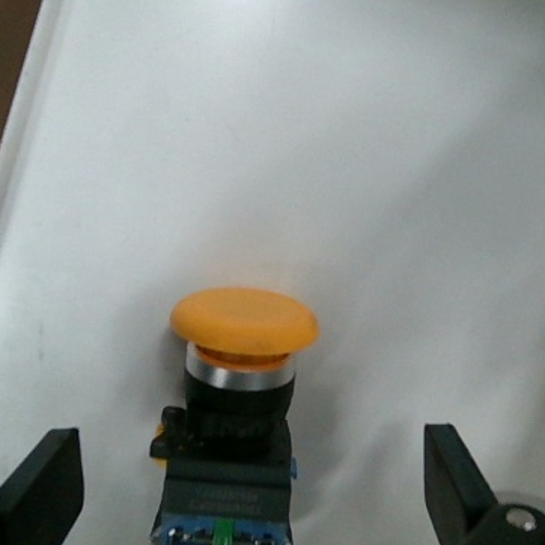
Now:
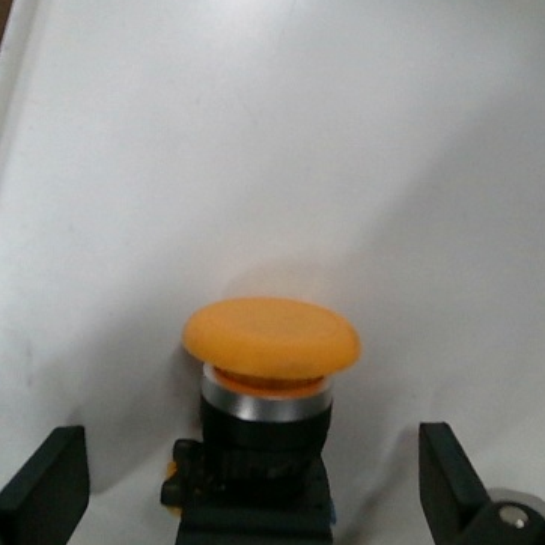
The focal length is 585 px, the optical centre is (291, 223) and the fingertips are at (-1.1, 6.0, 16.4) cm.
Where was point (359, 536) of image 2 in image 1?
[315, 489]
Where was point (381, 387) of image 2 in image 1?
[336, 363]
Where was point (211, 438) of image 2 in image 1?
[192, 403]
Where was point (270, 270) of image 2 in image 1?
[246, 264]
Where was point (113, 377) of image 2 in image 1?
[111, 351]
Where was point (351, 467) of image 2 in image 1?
[309, 429]
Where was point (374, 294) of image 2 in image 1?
[333, 285]
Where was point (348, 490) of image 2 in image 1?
[306, 447]
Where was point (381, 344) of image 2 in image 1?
[337, 327]
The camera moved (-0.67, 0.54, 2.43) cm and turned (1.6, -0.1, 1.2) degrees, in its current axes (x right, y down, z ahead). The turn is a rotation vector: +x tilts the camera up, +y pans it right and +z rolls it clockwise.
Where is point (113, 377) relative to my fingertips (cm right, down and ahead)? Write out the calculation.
In image 1: (111, 351)
Lens distortion: small
With the camera's turn undone = (111, 351) rotated by (-1.6, 0.1, -1.2) degrees = (114, 372)
Disparity in y = 372 − 377 = -5 px, too small to triangulate
Depth ≈ 14.5 cm
Right of the camera = (x − centre x) × depth ÷ focal length = (113 − 291) × 14.5 ÷ 585 = -4.4 cm
Down from the camera = (y − centre y) × depth ÷ focal length = (377 − 223) × 14.5 ÷ 585 = 3.8 cm
Offset = (right, down, depth) − fingertips = (-4.4, 3.8, 14.5) − (-1.1, 6.0, 16.4) = (-3.3, -2.2, -1.9) cm
Between the fingers? no
